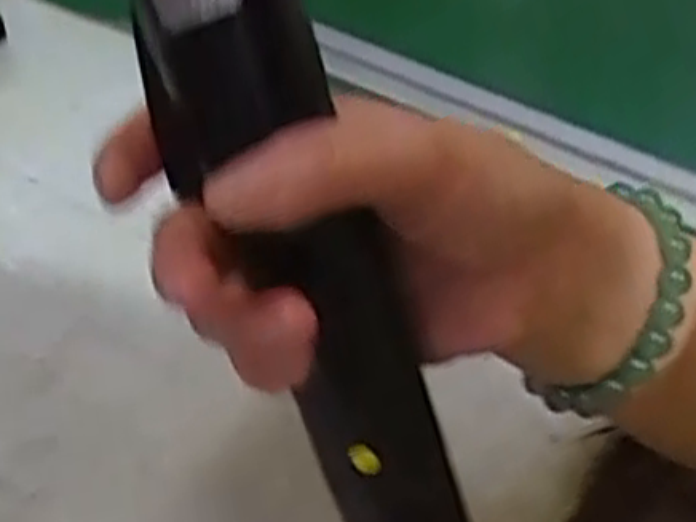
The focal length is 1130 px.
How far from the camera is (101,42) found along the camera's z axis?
1.846 ft

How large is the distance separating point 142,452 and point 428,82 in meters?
0.257

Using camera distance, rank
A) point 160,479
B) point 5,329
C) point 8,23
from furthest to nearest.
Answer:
1. point 8,23
2. point 5,329
3. point 160,479

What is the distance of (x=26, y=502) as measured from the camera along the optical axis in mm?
368

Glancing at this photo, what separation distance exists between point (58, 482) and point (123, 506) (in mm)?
25

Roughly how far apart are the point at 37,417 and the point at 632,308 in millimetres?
206

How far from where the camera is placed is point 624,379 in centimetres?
33.3

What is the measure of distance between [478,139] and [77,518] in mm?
186

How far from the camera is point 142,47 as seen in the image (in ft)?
0.920

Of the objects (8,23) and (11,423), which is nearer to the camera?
(11,423)

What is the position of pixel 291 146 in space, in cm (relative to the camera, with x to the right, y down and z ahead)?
(-1.3, -2.6, 25.6)

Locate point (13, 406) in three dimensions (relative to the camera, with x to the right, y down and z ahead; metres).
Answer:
(-0.118, 0.051, 0.395)

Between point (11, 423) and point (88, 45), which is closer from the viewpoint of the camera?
point (11, 423)

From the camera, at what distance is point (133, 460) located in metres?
0.380

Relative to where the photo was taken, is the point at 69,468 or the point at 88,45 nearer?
the point at 69,468

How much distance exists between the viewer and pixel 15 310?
43.2 cm

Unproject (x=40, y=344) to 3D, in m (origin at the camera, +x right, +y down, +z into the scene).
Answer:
(-0.115, 0.031, 0.418)

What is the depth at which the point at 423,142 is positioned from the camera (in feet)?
0.875

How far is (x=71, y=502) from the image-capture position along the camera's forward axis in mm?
368

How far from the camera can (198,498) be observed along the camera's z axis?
1.211 feet

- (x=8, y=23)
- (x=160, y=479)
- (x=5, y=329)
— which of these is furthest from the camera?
(x=8, y=23)

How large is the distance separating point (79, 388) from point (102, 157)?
0.157m
